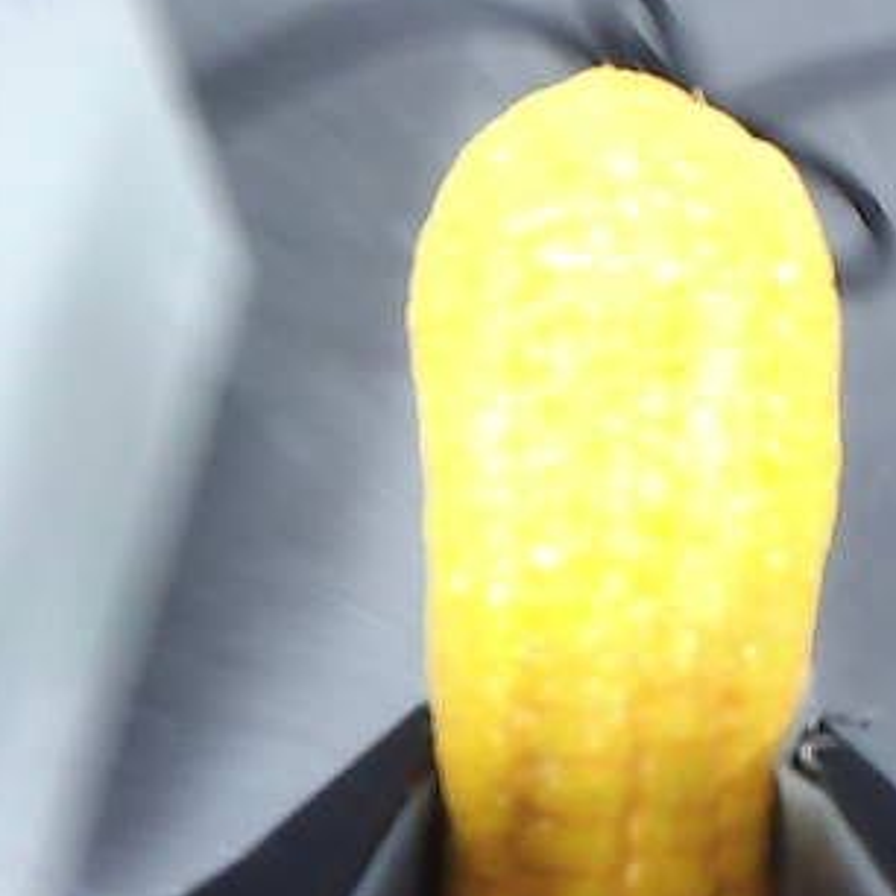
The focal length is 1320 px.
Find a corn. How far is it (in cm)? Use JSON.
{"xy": [622, 291], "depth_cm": 10.1}
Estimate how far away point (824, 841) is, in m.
0.105
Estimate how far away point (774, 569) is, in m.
0.107
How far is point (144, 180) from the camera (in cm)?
30.1
